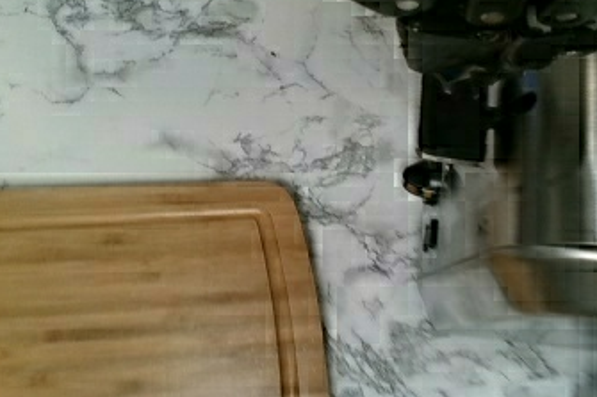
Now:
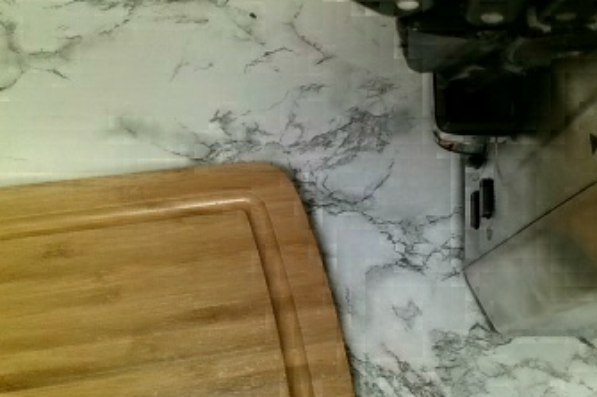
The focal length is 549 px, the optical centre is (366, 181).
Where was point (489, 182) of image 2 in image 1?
[435, 222]
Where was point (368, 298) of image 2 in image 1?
[344, 292]
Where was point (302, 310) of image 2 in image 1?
[292, 300]
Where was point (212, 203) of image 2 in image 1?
[231, 212]
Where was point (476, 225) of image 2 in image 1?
[425, 249]
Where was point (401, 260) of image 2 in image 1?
[373, 266]
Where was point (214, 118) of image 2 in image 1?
[237, 139]
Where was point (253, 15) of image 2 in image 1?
[273, 53]
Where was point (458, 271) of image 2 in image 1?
[415, 278]
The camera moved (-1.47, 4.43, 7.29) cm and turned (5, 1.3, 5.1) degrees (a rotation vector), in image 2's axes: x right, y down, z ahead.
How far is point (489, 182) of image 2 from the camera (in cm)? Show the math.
Same point in image 1: (435, 222)
Lens distortion: small
Corrected for the turn = (435, 222) rotated by (-5, -1.3, -5.1) degrees = (429, 265)
Shift in y = 265 - 182 = 83 px
Pixels from centre = 265 - 181 = 84 px
Depth = (focal length * move down - pixels from centre * move ahead) / shift = (549 * 4.43 - 84 * 7.29) / 83 = (2432.07 - 612.36) / 83 = 1819.71 / 83 = 21.9 cm
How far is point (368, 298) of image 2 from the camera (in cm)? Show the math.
Same point in image 1: (344, 292)
Lens distortion: small
Corrected for the turn = (344, 292) rotated by (-5, -1.3, -5.1) degrees = (343, 345)
Shift in y = 345 - 298 = 47 px
Pixels from centre = 345 - 181 = 164 px
Depth = (focal length * move down - pixels from centre * move ahead) / shift = (549 * 4.43 - 164 * 7.29) / 47 = (2432.07 - 1195.56) / 47 = 1236.51 / 47 = 26.3 cm
